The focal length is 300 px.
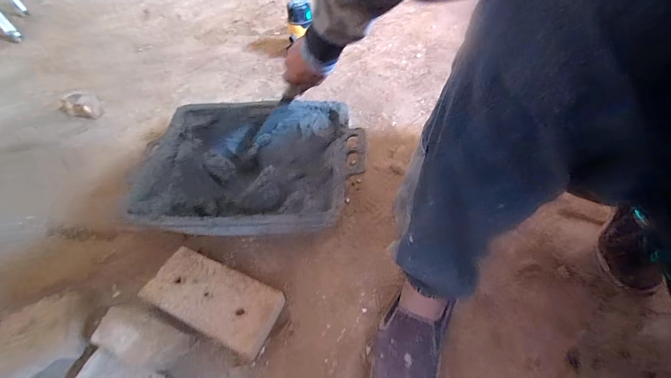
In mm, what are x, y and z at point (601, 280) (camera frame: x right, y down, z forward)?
(484, 167, 542)

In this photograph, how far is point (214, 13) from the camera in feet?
4.95

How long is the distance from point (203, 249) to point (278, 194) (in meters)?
0.20

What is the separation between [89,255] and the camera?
0.65 m

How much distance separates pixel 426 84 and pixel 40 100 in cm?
135.7

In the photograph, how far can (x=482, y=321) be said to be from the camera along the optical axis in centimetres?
51.4

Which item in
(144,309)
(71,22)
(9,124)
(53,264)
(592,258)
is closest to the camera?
(144,309)

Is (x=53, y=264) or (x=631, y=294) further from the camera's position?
(x=53, y=264)

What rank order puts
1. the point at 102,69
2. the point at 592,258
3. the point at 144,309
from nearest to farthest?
the point at 144,309
the point at 592,258
the point at 102,69

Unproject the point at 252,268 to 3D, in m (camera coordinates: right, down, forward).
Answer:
(-0.167, 0.160, 0.596)

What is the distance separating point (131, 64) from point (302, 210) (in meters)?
1.18

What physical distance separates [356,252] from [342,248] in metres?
0.03

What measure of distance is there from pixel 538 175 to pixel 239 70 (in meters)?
1.13

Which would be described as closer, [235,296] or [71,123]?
[235,296]

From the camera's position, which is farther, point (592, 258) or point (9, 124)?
point (9, 124)

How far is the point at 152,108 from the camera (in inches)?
39.39

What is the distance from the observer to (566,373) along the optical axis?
460 mm

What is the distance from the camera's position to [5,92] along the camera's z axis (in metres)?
1.10

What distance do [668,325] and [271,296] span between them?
655 millimetres

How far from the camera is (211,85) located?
41.90 inches

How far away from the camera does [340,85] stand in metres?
1.00

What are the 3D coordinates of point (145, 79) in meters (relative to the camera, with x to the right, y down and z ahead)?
(-0.710, -0.408, 1.116)

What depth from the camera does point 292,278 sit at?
577 millimetres
